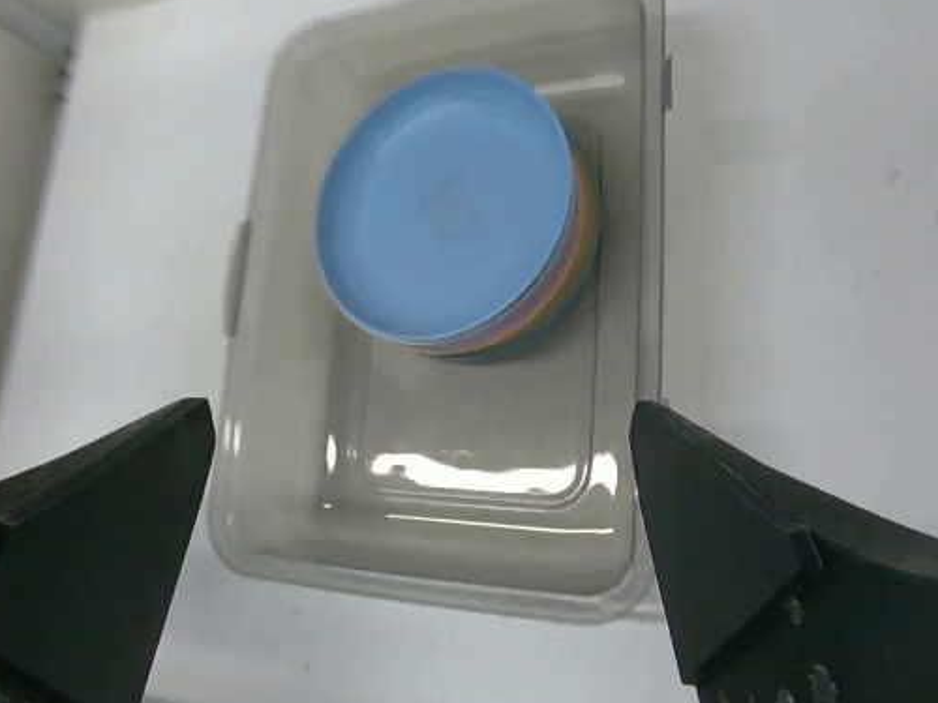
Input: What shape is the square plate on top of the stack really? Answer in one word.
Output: Round
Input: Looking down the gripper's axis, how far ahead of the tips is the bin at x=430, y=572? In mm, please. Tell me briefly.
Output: Looks like 122 millimeters.
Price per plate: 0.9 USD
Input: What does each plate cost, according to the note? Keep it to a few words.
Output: 0.9 USD
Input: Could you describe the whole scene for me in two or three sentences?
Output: A see-through, greyish plastic container sits on a white surface, seen from above. Inside it is a stack of round plates in different colours, with a blue one on top. Two dark gripper fingers reach in from the lower left and lower right.
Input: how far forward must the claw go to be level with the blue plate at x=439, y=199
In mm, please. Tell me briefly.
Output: 332 millimeters in the pointing direction.
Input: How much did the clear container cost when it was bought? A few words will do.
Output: The photo can't show that.
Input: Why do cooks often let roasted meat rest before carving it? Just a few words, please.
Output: To keep it juicy
